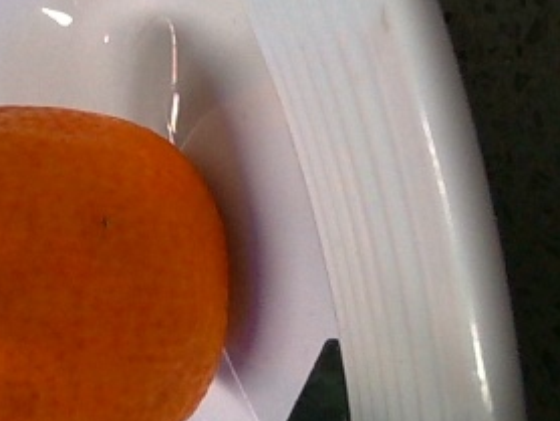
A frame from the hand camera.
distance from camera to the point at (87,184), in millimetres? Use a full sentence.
The depth of the point at (87,184) is 130mm.

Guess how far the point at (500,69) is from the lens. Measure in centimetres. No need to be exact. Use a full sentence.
The point at (500,69) is at a depth of 10cm.

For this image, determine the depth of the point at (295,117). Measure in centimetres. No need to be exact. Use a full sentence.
The depth of the point at (295,117) is 7cm.

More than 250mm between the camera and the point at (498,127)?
nope

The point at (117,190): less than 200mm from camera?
yep

